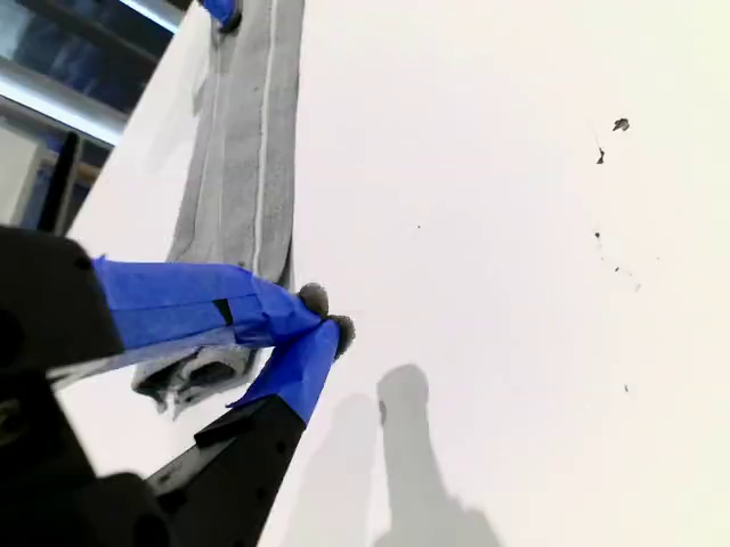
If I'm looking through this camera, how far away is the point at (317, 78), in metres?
0.263 metres from the camera.
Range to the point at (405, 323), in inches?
The depth is 6.2 inches.
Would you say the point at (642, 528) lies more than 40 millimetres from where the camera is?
Yes
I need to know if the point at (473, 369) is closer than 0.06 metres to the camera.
No
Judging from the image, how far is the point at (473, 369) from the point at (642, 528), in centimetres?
Estimated: 5.0 centimetres.
